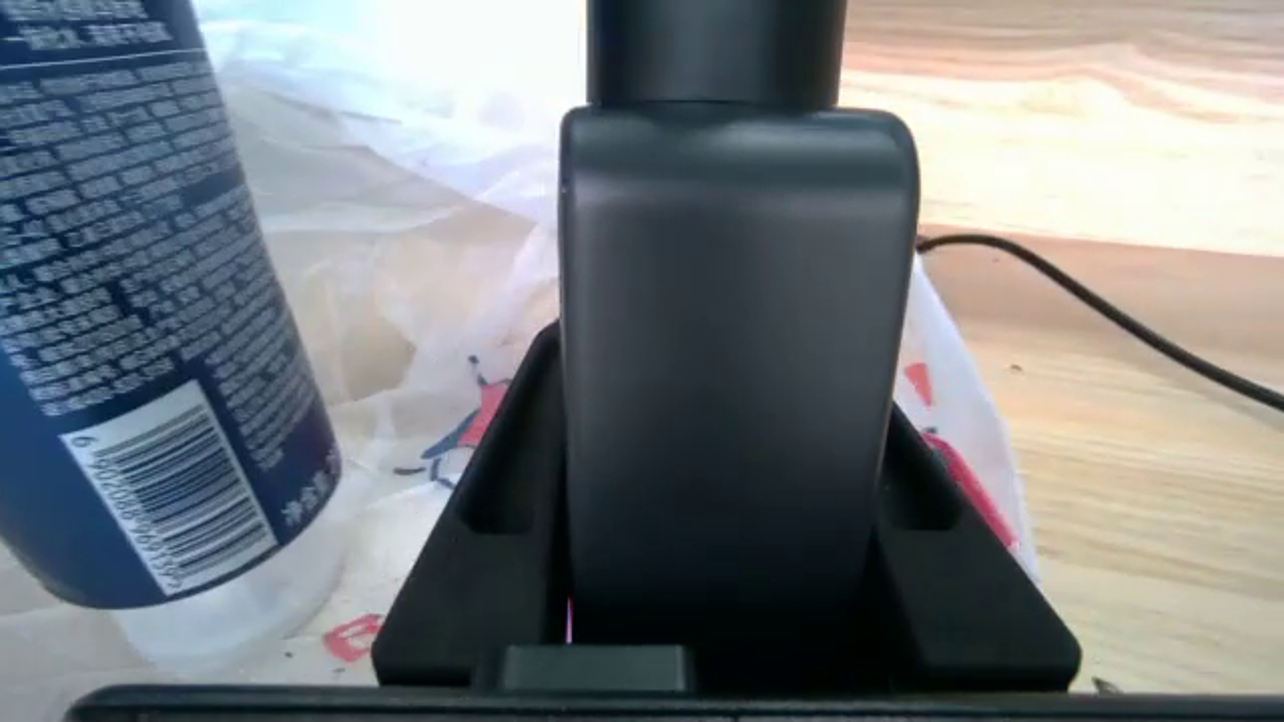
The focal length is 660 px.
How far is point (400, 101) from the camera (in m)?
0.194
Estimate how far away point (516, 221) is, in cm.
21.9
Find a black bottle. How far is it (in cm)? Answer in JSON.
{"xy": [743, 187], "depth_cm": 6.0}
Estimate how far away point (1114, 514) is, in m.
0.176
